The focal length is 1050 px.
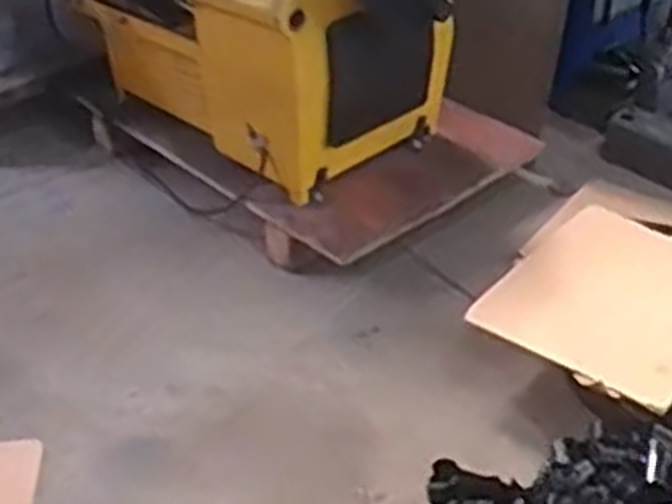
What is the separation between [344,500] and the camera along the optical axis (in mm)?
1129

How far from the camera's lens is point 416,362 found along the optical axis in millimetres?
1313

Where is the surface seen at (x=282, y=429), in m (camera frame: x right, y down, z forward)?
(-0.059, 0.201, 1.222)

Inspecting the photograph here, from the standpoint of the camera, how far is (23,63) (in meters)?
1.757

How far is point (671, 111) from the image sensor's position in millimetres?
1668

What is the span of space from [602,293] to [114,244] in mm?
706

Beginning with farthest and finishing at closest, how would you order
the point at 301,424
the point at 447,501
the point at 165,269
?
1. the point at 165,269
2. the point at 301,424
3. the point at 447,501

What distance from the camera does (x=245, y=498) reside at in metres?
1.149

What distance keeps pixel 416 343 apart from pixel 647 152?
1.793 ft

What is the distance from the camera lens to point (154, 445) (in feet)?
3.983

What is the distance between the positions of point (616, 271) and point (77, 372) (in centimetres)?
66.3

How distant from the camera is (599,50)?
176.4 centimetres

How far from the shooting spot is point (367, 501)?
112.6cm

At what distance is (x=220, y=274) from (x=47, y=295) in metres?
0.223

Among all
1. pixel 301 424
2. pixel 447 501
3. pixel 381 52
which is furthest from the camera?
pixel 381 52

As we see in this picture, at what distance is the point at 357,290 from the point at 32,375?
0.416 metres

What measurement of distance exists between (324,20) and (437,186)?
0.288 metres

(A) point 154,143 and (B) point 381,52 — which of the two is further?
(A) point 154,143

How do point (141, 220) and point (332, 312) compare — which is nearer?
point (332, 312)

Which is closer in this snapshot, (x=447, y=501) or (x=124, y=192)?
(x=447, y=501)

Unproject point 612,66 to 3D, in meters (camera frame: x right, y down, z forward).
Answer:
(0.486, -0.327, 1.792)

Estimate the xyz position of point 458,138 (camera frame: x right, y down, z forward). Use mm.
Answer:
(189, -176, 1601)

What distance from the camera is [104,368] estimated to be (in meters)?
1.320
